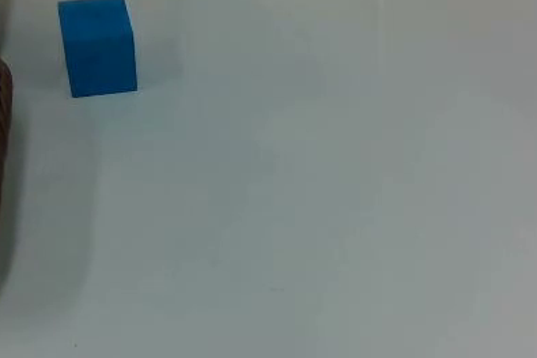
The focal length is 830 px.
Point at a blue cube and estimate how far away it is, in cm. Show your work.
Position in the image: (97, 48)
Endpoints: (64, 50), (133, 42)
Apparent size = √((133 - 64)² + (50 - 42)²) = 69 px
Real size ≈ 4.8 cm
Distance from the camera = focal length · real size / apparent size = 830 · 4.8 / 69 = 57.7 cm
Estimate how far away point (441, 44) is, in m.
0.660
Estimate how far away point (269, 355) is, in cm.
46.4
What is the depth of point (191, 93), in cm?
61.6
